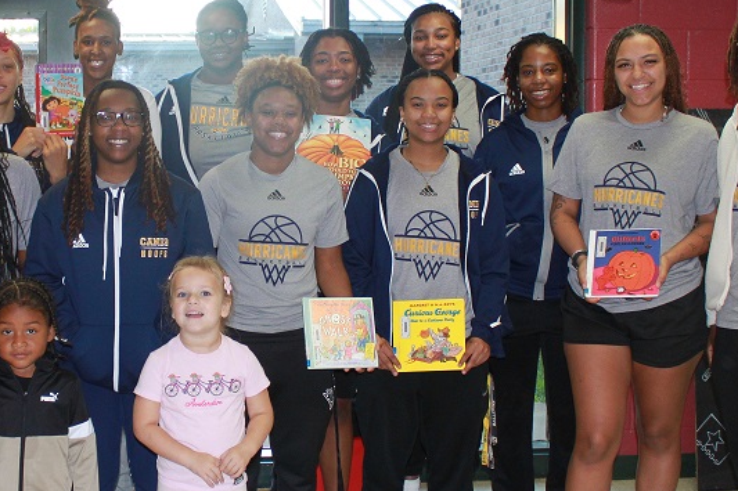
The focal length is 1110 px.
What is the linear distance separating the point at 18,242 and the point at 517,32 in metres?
3.08

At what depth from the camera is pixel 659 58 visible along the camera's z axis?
350cm

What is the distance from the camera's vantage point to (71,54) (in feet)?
16.5

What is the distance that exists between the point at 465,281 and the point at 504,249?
0.55 feet

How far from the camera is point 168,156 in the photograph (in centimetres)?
395

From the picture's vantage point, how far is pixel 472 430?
3.61m

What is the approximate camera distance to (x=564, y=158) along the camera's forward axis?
3.61m

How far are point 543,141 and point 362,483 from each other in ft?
4.46

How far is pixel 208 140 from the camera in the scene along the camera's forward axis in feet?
13.2

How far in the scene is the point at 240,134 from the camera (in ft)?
13.2

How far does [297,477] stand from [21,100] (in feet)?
5.42

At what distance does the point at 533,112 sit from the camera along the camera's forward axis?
159 inches

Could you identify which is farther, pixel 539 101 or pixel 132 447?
pixel 539 101

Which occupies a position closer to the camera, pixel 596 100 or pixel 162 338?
pixel 162 338

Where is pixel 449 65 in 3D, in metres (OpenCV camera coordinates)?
(0.29, -0.67, 4.18)

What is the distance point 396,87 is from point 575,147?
654 millimetres

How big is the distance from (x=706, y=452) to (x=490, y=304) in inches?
80.0

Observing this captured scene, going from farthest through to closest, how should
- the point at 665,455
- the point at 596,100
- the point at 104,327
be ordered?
the point at 596,100 → the point at 665,455 → the point at 104,327

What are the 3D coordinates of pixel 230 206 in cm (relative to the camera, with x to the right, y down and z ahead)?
(-43, -12, 337)

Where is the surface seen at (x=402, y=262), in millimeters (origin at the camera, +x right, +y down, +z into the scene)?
(100, 53, 3562)

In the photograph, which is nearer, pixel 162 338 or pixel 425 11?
pixel 162 338

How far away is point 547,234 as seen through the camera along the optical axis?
394 centimetres

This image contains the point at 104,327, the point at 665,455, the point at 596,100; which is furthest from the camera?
the point at 596,100
